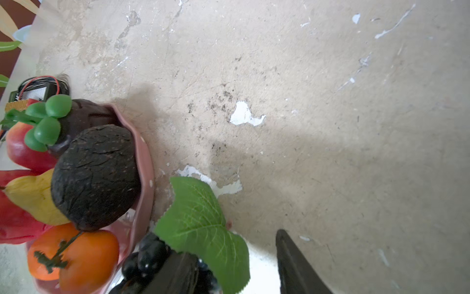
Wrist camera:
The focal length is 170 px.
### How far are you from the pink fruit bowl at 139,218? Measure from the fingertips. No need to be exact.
10 centimetres

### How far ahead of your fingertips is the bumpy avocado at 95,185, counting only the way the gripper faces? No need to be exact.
3 centimetres

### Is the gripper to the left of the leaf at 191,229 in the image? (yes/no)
No

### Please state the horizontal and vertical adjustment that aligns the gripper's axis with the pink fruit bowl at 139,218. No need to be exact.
Left: 8 centimetres and down: 3 centimetres

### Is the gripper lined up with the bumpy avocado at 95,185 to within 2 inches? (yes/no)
No

